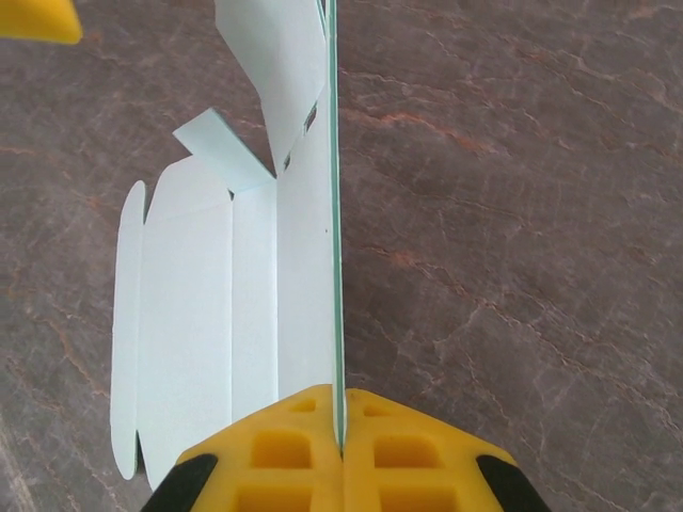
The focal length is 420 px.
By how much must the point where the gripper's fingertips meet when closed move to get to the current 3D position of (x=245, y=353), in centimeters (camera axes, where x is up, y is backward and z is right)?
(-2.6, -16.1, -6.1)

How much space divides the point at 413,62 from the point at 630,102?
160mm

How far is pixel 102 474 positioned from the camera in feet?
0.97

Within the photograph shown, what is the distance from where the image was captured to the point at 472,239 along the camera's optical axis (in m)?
0.29

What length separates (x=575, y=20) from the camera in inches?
12.53

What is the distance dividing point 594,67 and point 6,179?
511 mm

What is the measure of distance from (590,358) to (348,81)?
269mm

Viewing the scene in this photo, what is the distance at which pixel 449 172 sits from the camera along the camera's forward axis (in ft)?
1.00

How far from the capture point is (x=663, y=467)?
236 mm

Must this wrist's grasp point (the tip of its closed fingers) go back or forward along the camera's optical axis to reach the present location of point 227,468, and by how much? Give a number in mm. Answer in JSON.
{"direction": "back", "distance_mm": 32}

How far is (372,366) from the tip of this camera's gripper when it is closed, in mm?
192

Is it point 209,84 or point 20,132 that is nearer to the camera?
point 209,84

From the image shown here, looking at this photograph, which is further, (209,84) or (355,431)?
(209,84)

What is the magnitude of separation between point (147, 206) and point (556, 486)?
13.88 inches

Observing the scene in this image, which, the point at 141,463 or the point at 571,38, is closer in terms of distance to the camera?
the point at 141,463

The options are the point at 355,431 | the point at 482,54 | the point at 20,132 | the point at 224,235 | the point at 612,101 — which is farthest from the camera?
the point at 20,132

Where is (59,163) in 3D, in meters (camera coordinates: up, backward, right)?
(0.081, -0.378, -0.262)

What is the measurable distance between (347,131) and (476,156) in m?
0.10

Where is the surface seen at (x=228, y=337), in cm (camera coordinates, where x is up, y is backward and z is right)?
(-5.4, -26.5, -7.4)

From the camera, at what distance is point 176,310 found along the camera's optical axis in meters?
0.30

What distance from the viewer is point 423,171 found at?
1.016ft

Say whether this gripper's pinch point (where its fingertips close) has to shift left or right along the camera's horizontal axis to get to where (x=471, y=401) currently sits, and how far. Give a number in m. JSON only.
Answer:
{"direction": "right", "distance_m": 0.079}

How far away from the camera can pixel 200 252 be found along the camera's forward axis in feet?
0.95

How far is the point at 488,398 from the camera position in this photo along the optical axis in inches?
10.32

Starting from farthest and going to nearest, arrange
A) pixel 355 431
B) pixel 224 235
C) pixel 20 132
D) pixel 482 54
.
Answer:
1. pixel 20 132
2. pixel 482 54
3. pixel 224 235
4. pixel 355 431

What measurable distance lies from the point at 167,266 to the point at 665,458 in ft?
1.12

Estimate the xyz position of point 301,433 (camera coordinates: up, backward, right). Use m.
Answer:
(-0.031, -0.072, -0.008)
